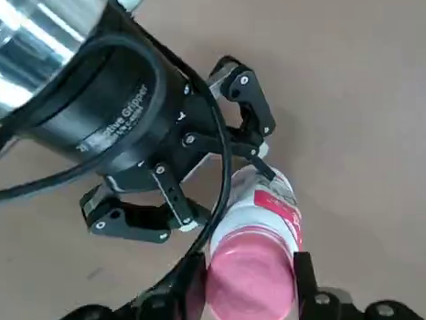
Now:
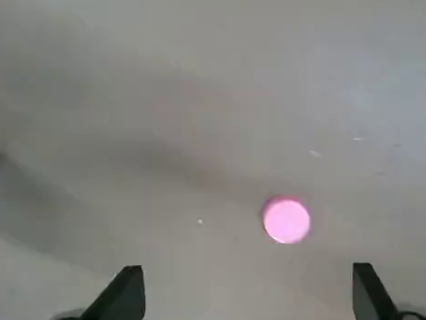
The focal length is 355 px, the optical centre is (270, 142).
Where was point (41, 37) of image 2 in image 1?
[347, 102]
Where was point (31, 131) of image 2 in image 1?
[327, 179]
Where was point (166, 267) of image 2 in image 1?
[425, 305]
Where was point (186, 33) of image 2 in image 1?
out of view
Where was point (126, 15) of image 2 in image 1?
[419, 86]
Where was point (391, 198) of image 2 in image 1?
out of view
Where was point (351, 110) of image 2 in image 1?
out of view
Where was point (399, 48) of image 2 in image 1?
out of view
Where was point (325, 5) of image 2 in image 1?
out of view
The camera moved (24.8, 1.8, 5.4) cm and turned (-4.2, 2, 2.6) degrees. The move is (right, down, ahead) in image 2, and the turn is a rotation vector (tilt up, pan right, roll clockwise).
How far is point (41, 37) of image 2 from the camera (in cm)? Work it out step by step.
Match in image 1: (347, 102)
Lens distortion: small
Corrected for the turn = (347, 102) rotated by (4.2, -2, -2.6) degrees = (332, 73)
Parallax in x = 332 − 41 = 291 px
Pixels from centre = 332 − 270 = 62 px
Depth = (focal length × move right − pixels from centre × move ahead) ÷ parallax = (355 × 24.8 − 62 × 5.4) ÷ 291 = (8804 − 334.8) ÷ 291 = 8469.2 ÷ 291 = 29.1 cm
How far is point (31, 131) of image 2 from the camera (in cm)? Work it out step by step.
Match in image 1: (327, 179)
Lens distortion: small
Corrected for the turn = (327, 179) rotated by (4.2, -2, -2.6) degrees = (315, 150)
Parallax in x = 315 − 31 = 284 px
Pixels from centre = 315 − 270 = 45 px
Depth = (focal length × move right − pixels from centre × move ahead) ÷ parallax = (355 × 24.8 − 45 × 5.4) ÷ 284 = (8804 − 243) ÷ 284 = 8561 ÷ 284 = 30.1 cm
